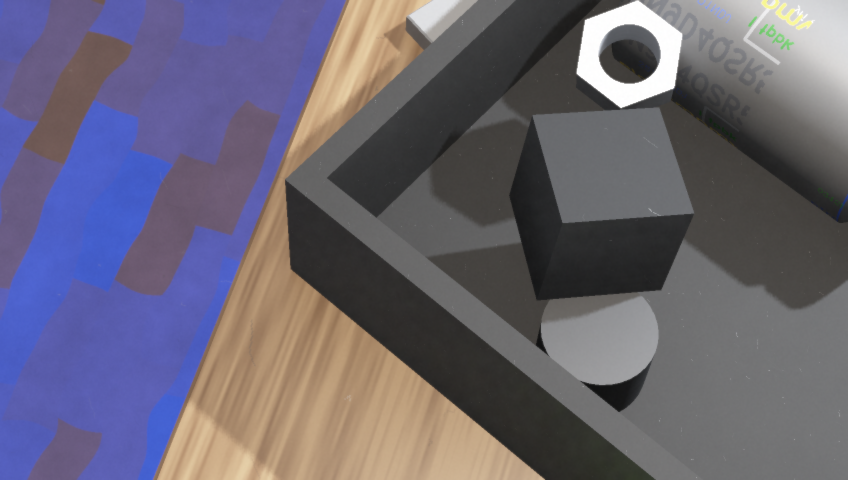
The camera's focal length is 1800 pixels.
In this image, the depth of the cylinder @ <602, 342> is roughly 695 millimetres.
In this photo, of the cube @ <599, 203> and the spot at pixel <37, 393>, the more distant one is the spot at pixel <37, 393>.
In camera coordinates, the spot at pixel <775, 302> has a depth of 744 millimetres.
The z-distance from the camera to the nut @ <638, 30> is 721 millimetres.
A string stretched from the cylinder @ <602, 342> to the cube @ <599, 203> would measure 62 millimetres.
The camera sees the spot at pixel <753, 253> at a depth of 755 millimetres.
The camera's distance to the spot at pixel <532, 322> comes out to 736 millimetres.
